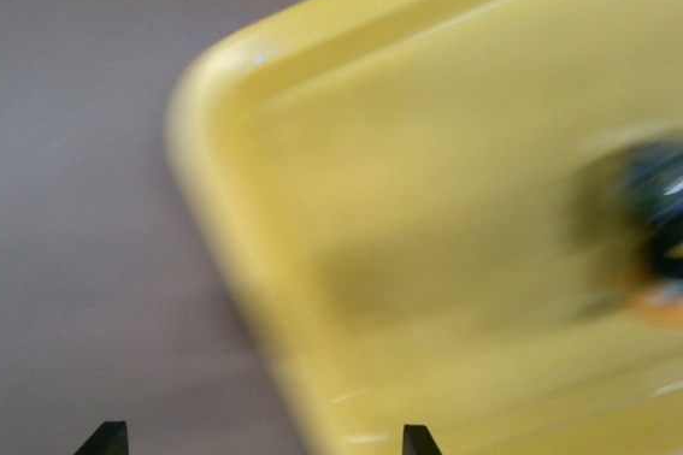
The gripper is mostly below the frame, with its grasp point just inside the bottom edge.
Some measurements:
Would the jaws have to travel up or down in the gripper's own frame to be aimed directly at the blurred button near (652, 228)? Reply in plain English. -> Shift up.
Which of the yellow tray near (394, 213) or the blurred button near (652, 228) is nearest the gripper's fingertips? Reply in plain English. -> Pretty sure it's the yellow tray.
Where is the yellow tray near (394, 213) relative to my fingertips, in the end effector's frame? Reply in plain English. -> The gripper should go 55 mm right, 77 mm up and 60 mm forward.
